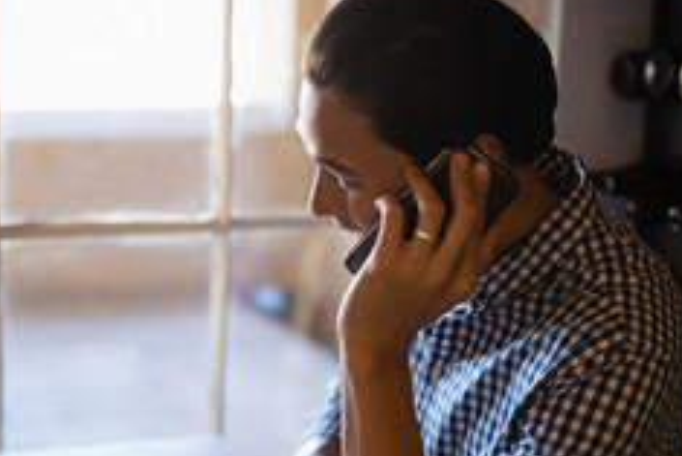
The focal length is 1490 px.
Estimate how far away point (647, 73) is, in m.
2.12
